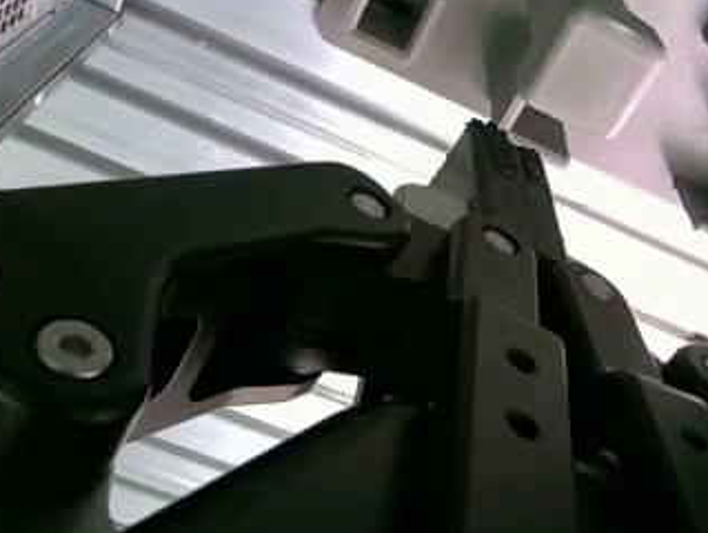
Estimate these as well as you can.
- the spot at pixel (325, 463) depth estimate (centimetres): 8.0
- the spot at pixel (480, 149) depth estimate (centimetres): 15.7
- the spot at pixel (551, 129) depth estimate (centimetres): 35.2
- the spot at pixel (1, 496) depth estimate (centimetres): 7.6
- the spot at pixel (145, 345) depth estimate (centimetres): 8.1
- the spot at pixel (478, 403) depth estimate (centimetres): 8.4
